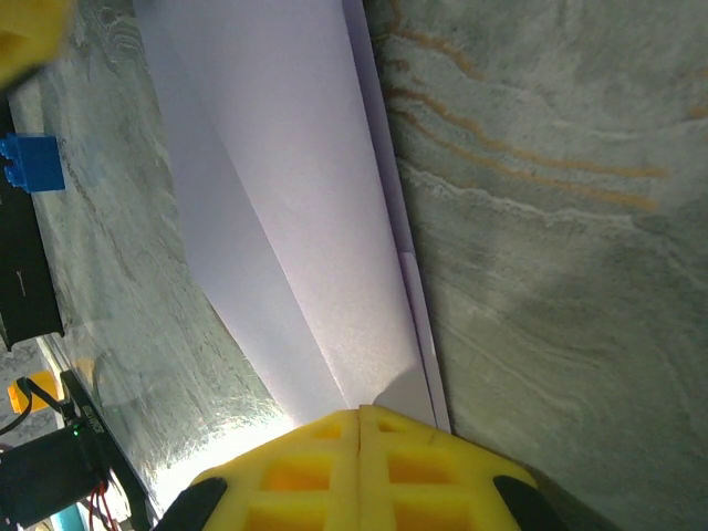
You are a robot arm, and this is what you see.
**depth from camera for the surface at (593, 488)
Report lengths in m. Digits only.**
0.061

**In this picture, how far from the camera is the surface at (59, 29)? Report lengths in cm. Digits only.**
8.5

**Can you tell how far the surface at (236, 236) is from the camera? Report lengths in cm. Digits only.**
12.1

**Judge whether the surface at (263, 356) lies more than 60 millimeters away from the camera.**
yes

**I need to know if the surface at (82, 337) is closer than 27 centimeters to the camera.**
no

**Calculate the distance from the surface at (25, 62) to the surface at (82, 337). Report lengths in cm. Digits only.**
31.0

